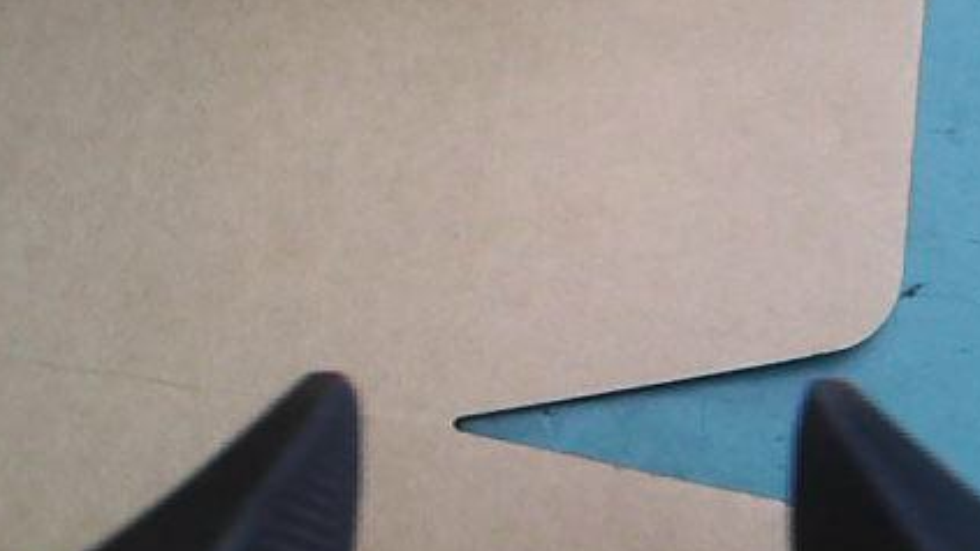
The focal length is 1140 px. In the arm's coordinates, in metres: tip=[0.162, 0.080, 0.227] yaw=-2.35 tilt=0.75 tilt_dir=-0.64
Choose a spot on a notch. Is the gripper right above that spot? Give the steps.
Notch: pixel (635, 431)
Spot straight below the gripper: (641, 536)
Gap right in the image ≈ -0.002 m
Gap up in the image ≈ 0.022 m
Image right, in the arm's axes = (cos(yaw), sin(yaw)) = (cos(-2.35), sin(-2.35)) = (-0.703, -0.711)
Image up, in the arm's axes = (-sin(yaw), cos(yaw)) = (0.711, -0.703)
Move = gap right · image right + gap up · image up = -0.002 · (-0.703, -0.711) + 0.022 · (0.711, -0.703) = (0.017, -0.014) m
New position = tip + move = (0.162, 0.080) + (0.017, -0.014) = (0.179, 0.066) m
Distance to move = √(0.017² + (-0.014)²) = 0.022 m
Lined up (within 0.02 m)? 0.022 ≥ 0.02, so no
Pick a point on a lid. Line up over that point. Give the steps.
Lid: pixel (286, 72)
Spot straight below the gripper: (641, 536)
Gap right in the image ≈ -0.092 m
Gap up in the image ≈ 0.113 m
Image right, in the arm's axes = (cos(yaw), sin(yaw)) = (cos(-2.35), sin(-2.35)) = (-0.703, -0.711)
Image up, in the arm's axes = (-sin(yaw), cos(yaw)) = (0.711, -0.703)
Move = gap right · image right + gap up · image up = -0.092 · (-0.703, -0.711) + 0.113 · (0.711, -0.703) = (0.145, -0.014) m
New position = tip + move = (0.162, 0.080) + (0.145, -0.014) = (0.307, 0.066) m
Distance to move = √(0.145² + (-0.014)²) = 0.146 m
Lined up before moving (within 0.02 m)? 0.146 ≥ 0.02, so no
